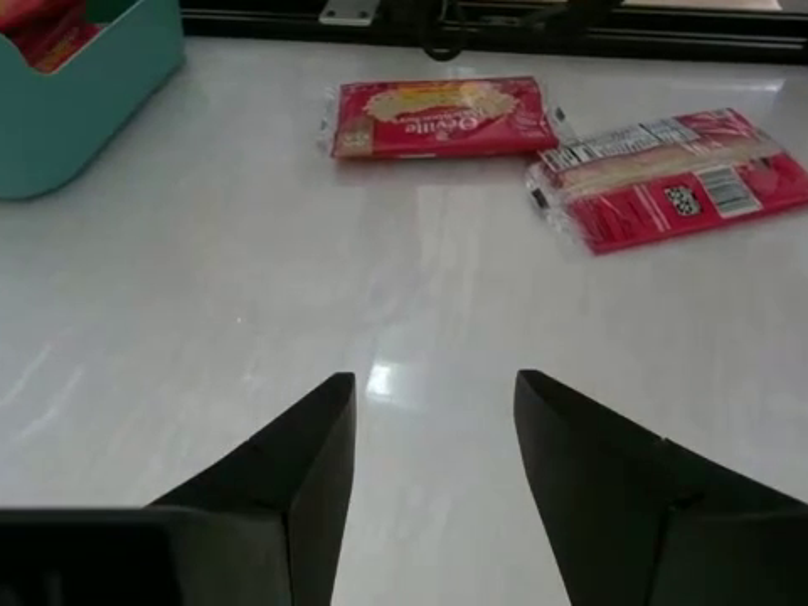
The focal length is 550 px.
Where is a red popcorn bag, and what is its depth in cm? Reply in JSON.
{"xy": [653, 182], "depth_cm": 35.3}
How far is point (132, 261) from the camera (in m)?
0.347
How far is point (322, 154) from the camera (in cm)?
40.8
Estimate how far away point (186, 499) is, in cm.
6.1
